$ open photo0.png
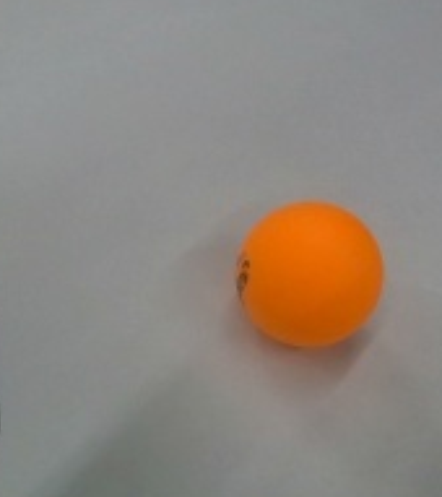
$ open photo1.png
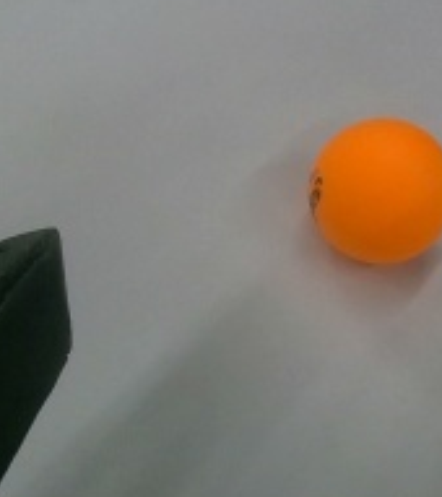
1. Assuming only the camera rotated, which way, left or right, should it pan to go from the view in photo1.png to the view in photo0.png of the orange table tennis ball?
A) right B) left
A
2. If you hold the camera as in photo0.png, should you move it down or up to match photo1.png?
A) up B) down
B
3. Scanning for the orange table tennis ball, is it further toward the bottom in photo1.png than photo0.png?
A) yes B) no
B
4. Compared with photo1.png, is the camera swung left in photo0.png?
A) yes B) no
B
